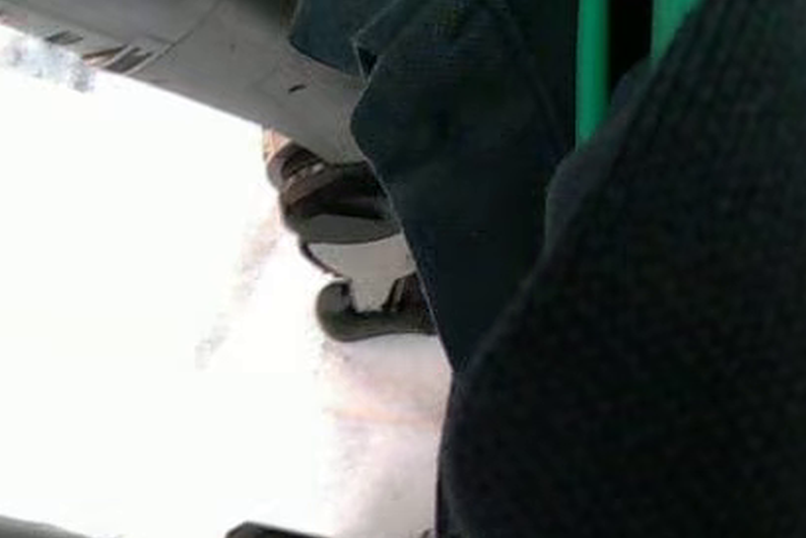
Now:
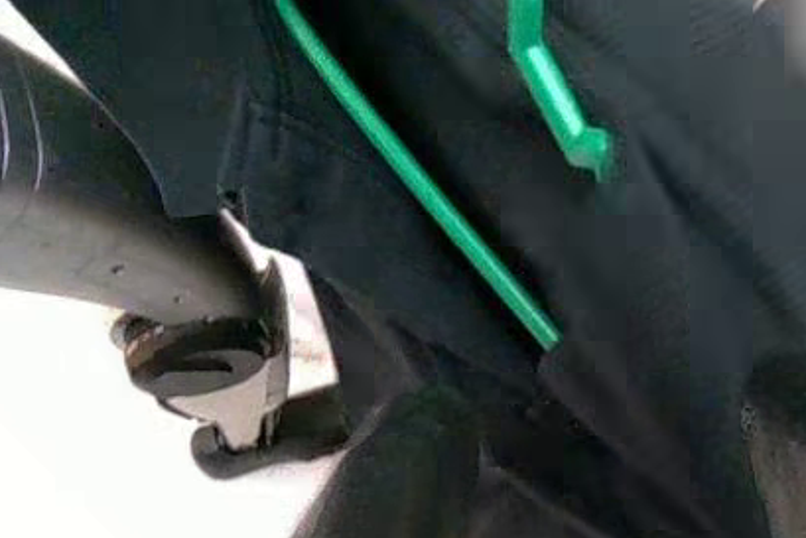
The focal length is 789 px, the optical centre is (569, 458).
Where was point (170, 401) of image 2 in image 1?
[313, 248]
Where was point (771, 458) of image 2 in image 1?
on the gripper
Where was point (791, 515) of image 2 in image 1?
on the gripper
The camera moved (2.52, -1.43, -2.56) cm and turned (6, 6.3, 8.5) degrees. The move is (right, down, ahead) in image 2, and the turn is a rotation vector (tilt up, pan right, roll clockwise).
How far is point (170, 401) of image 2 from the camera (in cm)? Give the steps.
Same point in image 1: (313, 248)
Lens distortion: small
Corrected for the turn = (313, 248) rotated by (-6, -6.3, -8.5) degrees = (196, 374)
Shift in y = 374 - 401 = -27 px
Pixels from centre = 374 - 458 = -84 px
Depth = (focal length * move down - pixels from centre * move ahead) / shift = (789 * (-1.43) - (-84) * (-2.56)) / (-27) = (-1128.27 - 215.04) / (-27) = -1343.31 / (-27) = 49.8 cm
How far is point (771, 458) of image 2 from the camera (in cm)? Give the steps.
Same point in image 1: it moves with the camera, so can't triangulate
Estimated depth: about 8.9 cm
